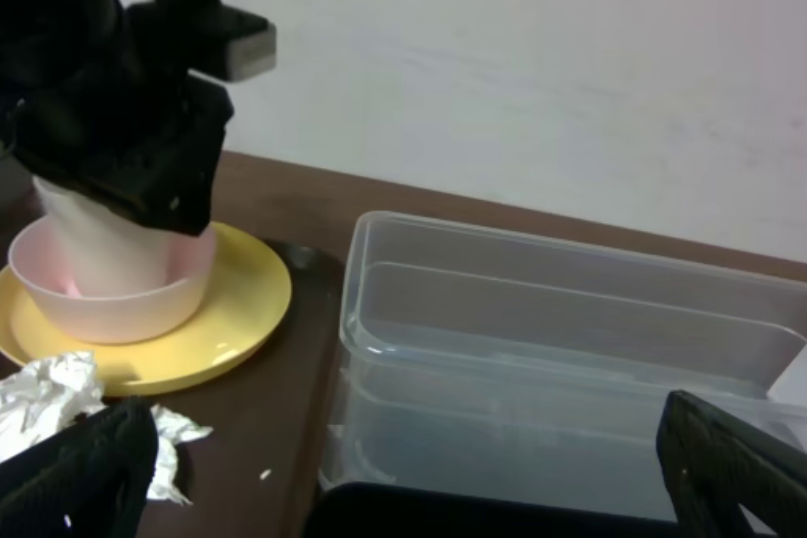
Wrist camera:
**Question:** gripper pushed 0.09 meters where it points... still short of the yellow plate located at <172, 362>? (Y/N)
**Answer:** Y

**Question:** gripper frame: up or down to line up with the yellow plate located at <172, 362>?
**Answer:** down

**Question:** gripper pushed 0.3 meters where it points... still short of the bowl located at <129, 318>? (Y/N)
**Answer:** N

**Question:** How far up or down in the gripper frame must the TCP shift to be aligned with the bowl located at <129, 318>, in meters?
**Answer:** down: 0.087 meters

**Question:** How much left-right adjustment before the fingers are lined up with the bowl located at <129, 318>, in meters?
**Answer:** left: 0.157 meters

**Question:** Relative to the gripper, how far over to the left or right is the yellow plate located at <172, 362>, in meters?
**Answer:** left: 0.137 meters

